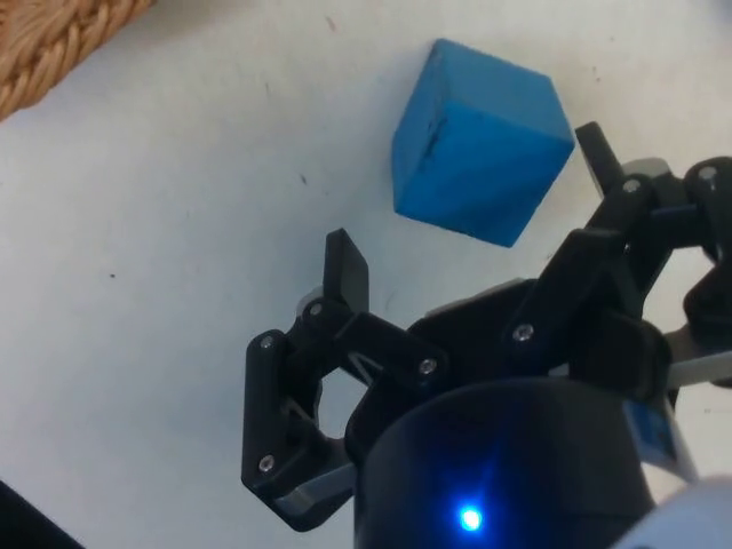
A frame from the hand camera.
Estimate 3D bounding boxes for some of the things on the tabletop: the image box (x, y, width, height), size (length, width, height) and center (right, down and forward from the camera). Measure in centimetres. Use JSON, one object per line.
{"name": "blue cube", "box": [392, 39, 182, 208], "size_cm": [5.0, 4.9, 5.0], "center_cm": [4.0, -5.2, 26.3]}

